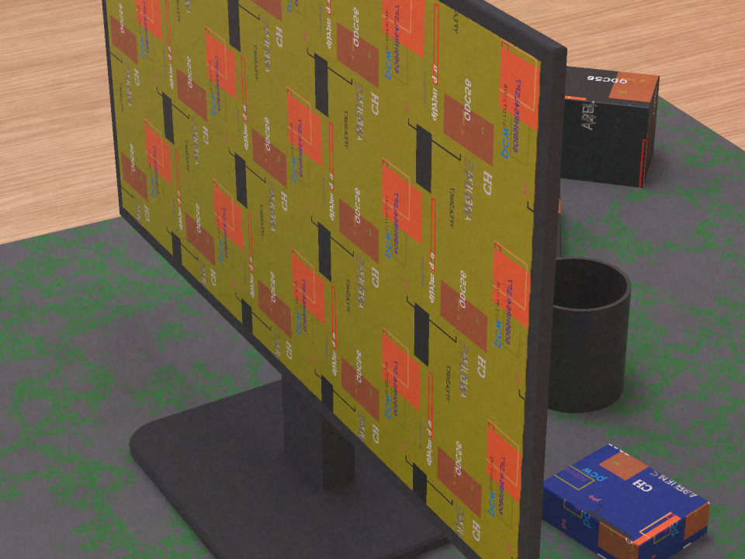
(1) Now determine: the mug at <588, 335> or the point at <245, 36>, which is farther from the camera? Answer in a sentence.
Solution: Given the mug at <588, 335> and the point at <245, 36>, the farther one from the lens is the mug at <588, 335>.
(2) What's the distance between the mug at <588, 335> and the box at <623, 507> (centimetres)? Answer in a sentence.
Solution: As the crow flies, the mug at <588, 335> to the box at <623, 507> is 15 cm.
(3) Seen from the camera, which is farther off, the monitor at <351, 264> or the point at <639, 86>? Answer in a sentence.
Solution: Of the monitor at <351, 264> and the point at <639, 86>, the more distant from the viewpoint is the point at <639, 86>.
(4) The point at <608, 57> to the monitor at <351, 264>, how far (centimetres)? Answer in a sentence.
Solution: Between the point at <608, 57> and the monitor at <351, 264>, the distance is 248 cm.
(5) please estimate depth for the box at <623, 507>
Give it in centimetres. Answer in a sentence.
Solution: The scene depth at the box at <623, 507> is 119 cm.
(6) Determine the distance from the point at <245, 36> to the point at <177, 548>. Give it in centimetres. Answer in a sentence.
Solution: The distance from the point at <245, 36> to the point at <177, 548> is 34 cm.
